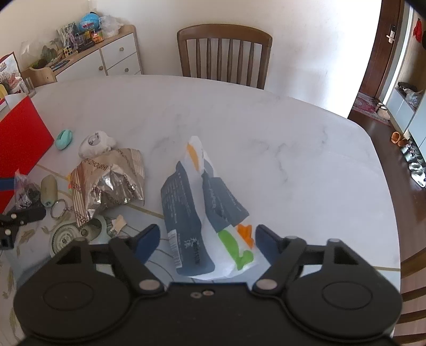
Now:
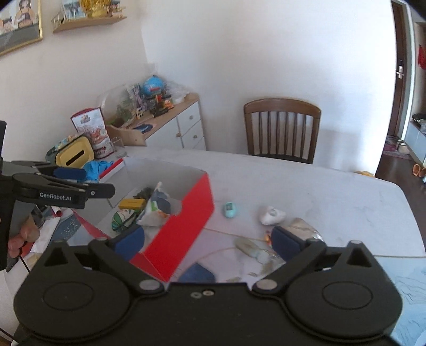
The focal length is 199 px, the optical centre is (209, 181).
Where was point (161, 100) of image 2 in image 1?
[91, 35]
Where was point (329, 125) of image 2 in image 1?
[284, 60]
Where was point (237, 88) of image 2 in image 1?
[175, 16]
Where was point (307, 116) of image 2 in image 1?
[256, 44]
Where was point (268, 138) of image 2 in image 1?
[207, 69]
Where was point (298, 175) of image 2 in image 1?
[182, 92]
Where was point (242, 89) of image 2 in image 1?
[180, 16]
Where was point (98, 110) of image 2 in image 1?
[11, 56]
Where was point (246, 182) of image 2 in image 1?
[108, 105]
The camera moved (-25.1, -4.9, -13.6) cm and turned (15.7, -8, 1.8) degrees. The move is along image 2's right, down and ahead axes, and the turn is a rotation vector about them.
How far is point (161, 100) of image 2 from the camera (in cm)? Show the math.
Same point in image 1: (91, 35)
Lens distortion: too large to triangulate
Depth ~ 109.7 cm
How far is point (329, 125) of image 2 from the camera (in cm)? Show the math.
Same point in image 1: (284, 60)
Lens distortion: too large to triangulate
Depth ~ 102.6 cm
